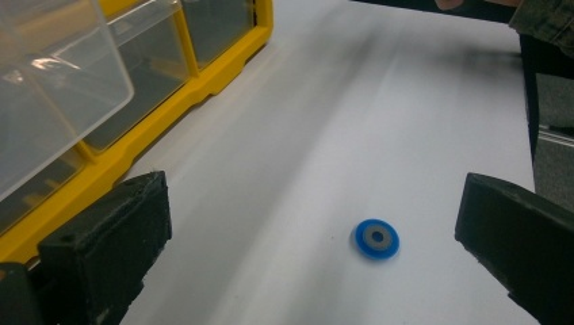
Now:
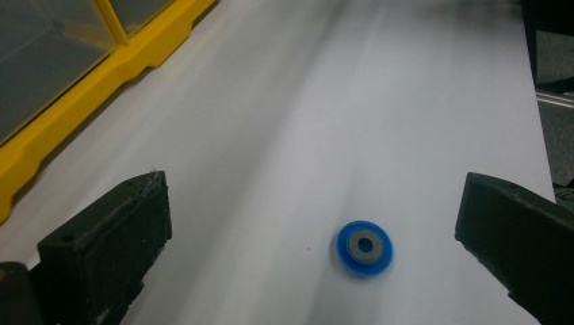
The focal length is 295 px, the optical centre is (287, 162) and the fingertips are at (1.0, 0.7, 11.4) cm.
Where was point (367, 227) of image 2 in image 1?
[379, 224]
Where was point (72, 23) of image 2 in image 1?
[157, 59]
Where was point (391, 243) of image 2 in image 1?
[398, 236]
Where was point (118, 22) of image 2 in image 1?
[194, 59]
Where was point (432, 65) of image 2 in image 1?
[439, 103]
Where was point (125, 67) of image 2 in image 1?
[195, 93]
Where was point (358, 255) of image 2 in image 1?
[371, 243]
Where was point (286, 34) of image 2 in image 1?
[318, 73]
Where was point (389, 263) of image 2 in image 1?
[396, 251]
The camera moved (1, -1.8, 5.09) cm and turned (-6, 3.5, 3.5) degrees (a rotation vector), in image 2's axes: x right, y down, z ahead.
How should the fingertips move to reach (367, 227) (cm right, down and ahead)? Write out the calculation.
In image 1: (379, 224)
Lens distortion: small
Without the rotation = (379, 224) rotated by (6, -3.5, -3.5) degrees = (361, 187)
Parallax in y = 187 - 227 = -40 px
Pixels from centre = 187 - 162 = 25 px
Depth = (focal length * move down - pixels from centre * move ahead) / parallax = (295 * (-1.8) - 25 * 5.09) / (-40) = (-531 - 127.25) / (-40) = -658.25 / (-40) = 16.5 cm
Right of the camera = (x - centre x) * depth / focal length = (367 - 287) * 16.5 / 295 = 4.5 cm
Down from the camera = (y - centre y) * depth / focal length = (227 - 162) * 16.5 / 295 = 3.6 cm
Offset = (right, down, depth) - fingertips = (4.5, 3.6, 16.5) - (1.0, 0.7, 11.4) = (3.5, 2.9, 5.1) cm
Is that point where the fingertips would close? no
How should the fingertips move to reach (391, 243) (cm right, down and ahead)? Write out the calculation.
In image 1: (398, 236)
Lens distortion: small
Without the rotation = (398, 236) rotated by (6, -3.5, -3.5) degrees = (379, 197)
Parallax in y = 197 - 243 = -46 px
Pixels from centre = 197 - 162 = 35 px
Depth = (focal length * move down - pixels from centre * move ahead) / parallax = (295 * (-1.8) - 35 * 5.09) / (-46) = (-531 - 178.15) / (-46) = -709.15 / (-46) = 15.4 cm
Right of the camera = (x - centre x) * depth / focal length = (391 - 287) * 15.4 / 295 = 5.4 cm
Down from the camera = (y - centre y) * depth / focal length = (243 - 162) * 15.4 / 295 = 4.2 cm
Offset = (right, down, depth) - fingertips = (5.4, 4.2, 15.4) - (1.0, 0.7, 11.4) = (4.4, 3.5, 4.0) cm
Is that point where the fingertips would close? no
